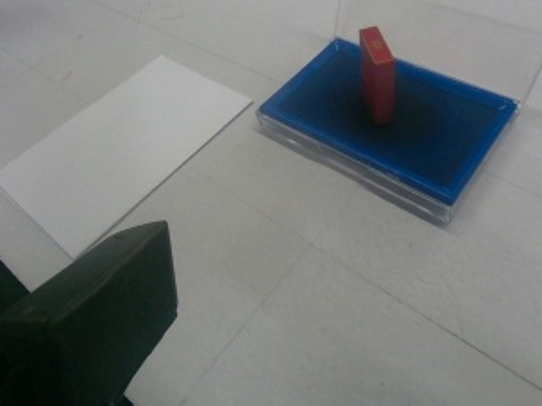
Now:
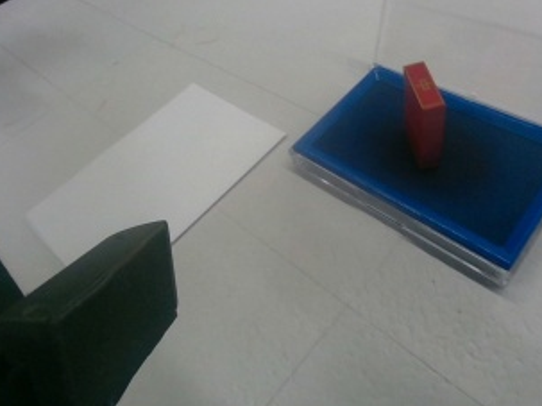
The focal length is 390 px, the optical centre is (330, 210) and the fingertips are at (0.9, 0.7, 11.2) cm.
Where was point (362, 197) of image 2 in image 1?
[324, 152]
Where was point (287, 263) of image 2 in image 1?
[255, 212]
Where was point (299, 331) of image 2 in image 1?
[267, 268]
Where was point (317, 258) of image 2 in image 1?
[283, 206]
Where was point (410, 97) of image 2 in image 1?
[365, 56]
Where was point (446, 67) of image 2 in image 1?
[398, 40]
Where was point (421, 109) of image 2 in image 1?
[374, 65]
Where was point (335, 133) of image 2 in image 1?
[298, 96]
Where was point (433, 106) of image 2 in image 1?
[385, 61]
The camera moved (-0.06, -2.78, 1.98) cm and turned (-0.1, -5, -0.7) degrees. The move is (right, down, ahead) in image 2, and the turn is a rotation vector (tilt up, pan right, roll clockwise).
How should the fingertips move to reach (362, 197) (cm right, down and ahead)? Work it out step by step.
Same point in image 1: (324, 152)
Lens distortion: small
Corrected for the turn = (324, 152) rotated by (0.1, 5, 0.7) degrees = (359, 151)
Parallax in y = 151 − 197 = -46 px
Pixels from centre = 151 − 210 = -59 px
Depth = (focal length × move down − pixels from centre × move ahead) ÷ parallax = (390 × (-2.78) − (-59) × 1.98) ÷ (-46) = (-1084.2 − (-116.82)) ÷ (-46) = -967.38 ÷ (-46) = 21.0 cm
Right of the camera = (x − centre x) × depth ÷ focal length = (362 − 330) × 21.0 ÷ 390 = 1.7 cm
Down from the camera = (y − centre y) × depth ÷ focal length = (197 − 210) × 21.0 ÷ 390 = -0.7 cm
Offset = (right, down, depth) − fingertips = (1.7, -0.7, 21.0) − (0.9, 0.7, 11.2) = (0.8, -1.4, 9.8) cm
Between the fingers? no
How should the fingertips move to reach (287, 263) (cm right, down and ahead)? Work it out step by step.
Same point in image 1: (255, 212)
Lens distortion: small
Corrected for the turn = (255, 212) rotated by (0.1, 5, 0.7) degrees = (290, 211)
Parallax in y = 211 − 263 = -52 px
Pixels from centre = 211 − 210 = 1 px
Depth = (focal length × move down − pixels from centre × move ahead) ÷ parallax = (390 × (-2.78) − 1 × 1.98) ÷ (-52) = (-1084.2 − 1.98) ÷ (-52) = -1086.18 ÷ (-52) = 20.9 cm
Right of the camera = (x − centre x) × depth ÷ focal length = (287 − 330) × 20.9 ÷ 390 = -2.3 cm
Down from the camera = (y − centre y) × depth ÷ focal length = (263 − 210) × 20.9 ÷ 390 = 2.8 cm
Offset = (right, down, depth) − fingertips = (-2.3, 2.8, 20.9) − (0.9, 0.7, 11.2) = (-3.2, 2.1, 9.7) cm
Between the fingers? no
